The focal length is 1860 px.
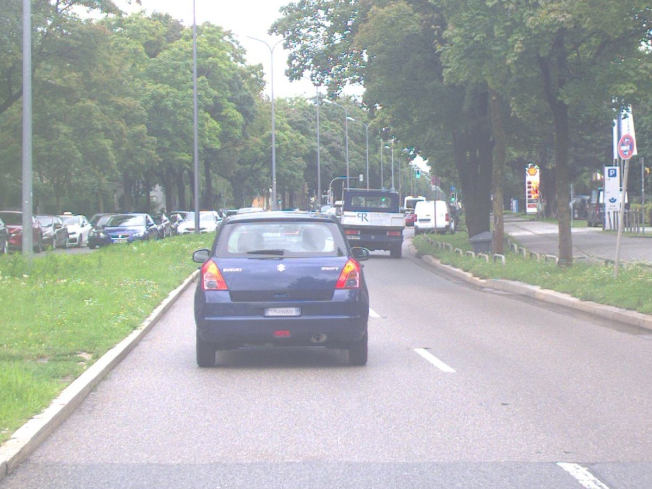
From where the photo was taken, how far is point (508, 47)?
1338 inches

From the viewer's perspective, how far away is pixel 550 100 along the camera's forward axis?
3621 centimetres

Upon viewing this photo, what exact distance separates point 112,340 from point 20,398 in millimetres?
6768

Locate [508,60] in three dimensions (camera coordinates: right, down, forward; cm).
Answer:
(350, -351, 3572)

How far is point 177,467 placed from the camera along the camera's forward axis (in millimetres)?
11188

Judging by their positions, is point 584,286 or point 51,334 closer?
point 51,334

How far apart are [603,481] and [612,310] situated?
628 inches

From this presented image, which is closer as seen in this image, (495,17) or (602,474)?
(602,474)

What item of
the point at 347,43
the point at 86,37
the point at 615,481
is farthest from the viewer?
the point at 86,37

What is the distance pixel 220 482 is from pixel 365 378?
6.63 meters

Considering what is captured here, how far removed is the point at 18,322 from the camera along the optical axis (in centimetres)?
2189

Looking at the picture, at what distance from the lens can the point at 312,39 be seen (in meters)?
61.3

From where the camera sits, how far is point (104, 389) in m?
15.3

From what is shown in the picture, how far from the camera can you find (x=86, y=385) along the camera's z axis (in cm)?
1565

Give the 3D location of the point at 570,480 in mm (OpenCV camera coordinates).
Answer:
(1380, 1323, 10505)

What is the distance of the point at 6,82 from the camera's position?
229 feet

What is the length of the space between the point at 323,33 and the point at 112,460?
5162cm

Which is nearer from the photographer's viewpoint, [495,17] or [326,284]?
[326,284]

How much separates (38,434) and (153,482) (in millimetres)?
1568

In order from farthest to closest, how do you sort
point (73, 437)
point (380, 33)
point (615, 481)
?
point (380, 33), point (73, 437), point (615, 481)

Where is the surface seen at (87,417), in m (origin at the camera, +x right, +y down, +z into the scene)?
(-1.75, 1.26, 13.68)

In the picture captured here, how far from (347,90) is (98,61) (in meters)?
18.6

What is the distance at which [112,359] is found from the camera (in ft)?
60.0
